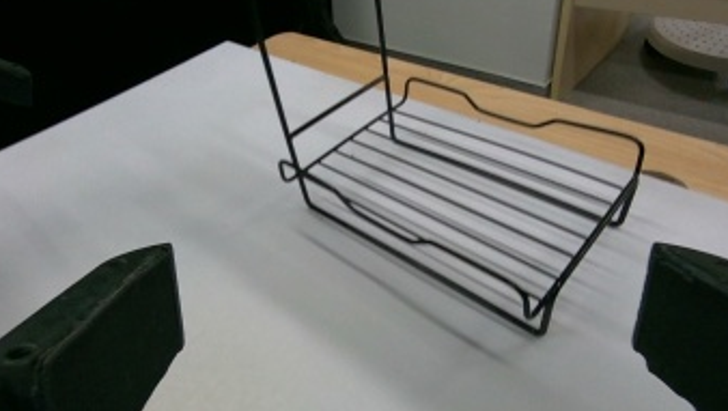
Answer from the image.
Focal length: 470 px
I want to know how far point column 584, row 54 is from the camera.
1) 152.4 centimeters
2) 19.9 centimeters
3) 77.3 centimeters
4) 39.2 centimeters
1
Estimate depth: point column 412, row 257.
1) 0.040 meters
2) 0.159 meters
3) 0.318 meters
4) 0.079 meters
3
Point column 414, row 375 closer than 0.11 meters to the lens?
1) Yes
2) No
2
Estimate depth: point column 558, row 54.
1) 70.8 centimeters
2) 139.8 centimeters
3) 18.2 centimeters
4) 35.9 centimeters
2
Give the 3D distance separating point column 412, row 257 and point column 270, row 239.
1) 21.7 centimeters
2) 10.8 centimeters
2
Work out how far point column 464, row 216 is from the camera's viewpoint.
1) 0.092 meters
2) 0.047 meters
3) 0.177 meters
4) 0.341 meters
4
